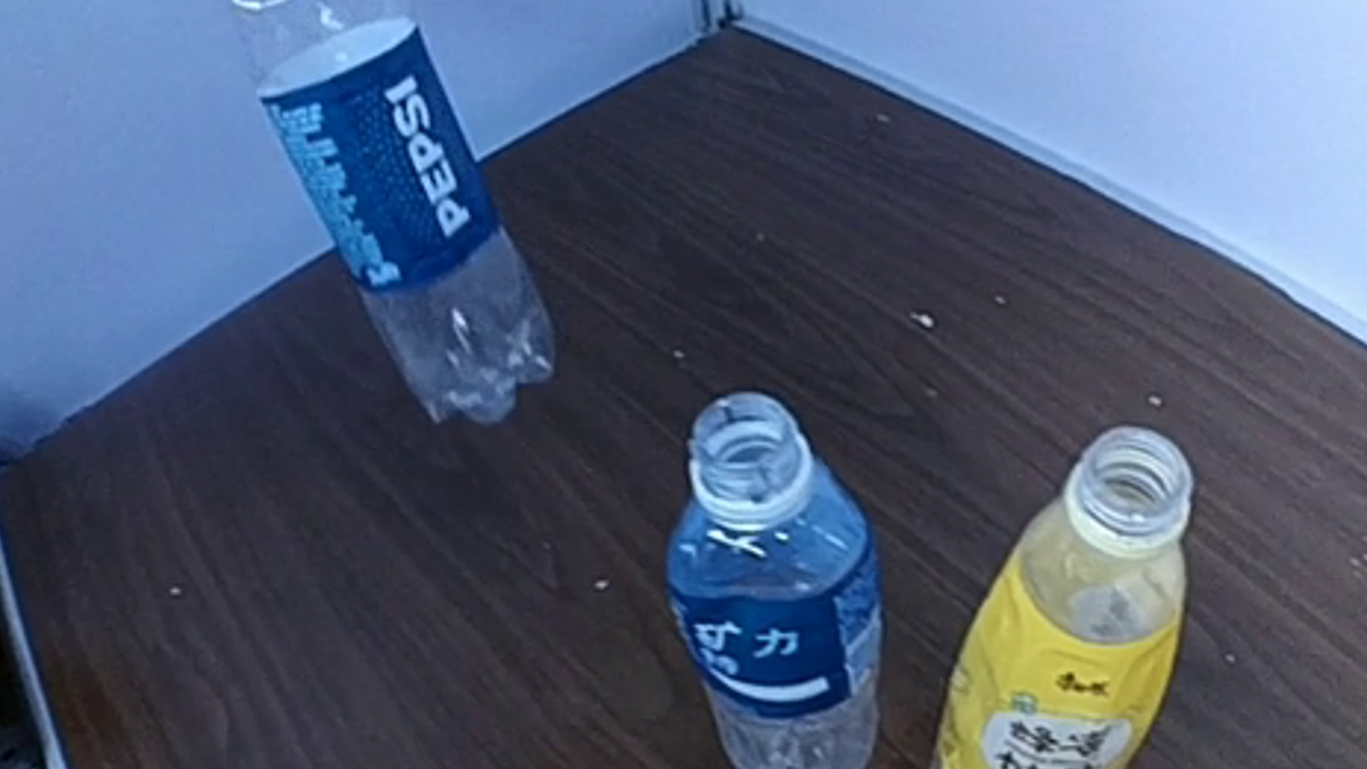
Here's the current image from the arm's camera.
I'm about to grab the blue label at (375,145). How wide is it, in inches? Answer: 2.2 inches.
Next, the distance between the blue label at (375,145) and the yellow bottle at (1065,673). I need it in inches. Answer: 10.1 inches.
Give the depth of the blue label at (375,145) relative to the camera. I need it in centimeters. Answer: 29.8 centimeters.
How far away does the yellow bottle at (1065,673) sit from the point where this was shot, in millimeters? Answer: 247 millimeters.
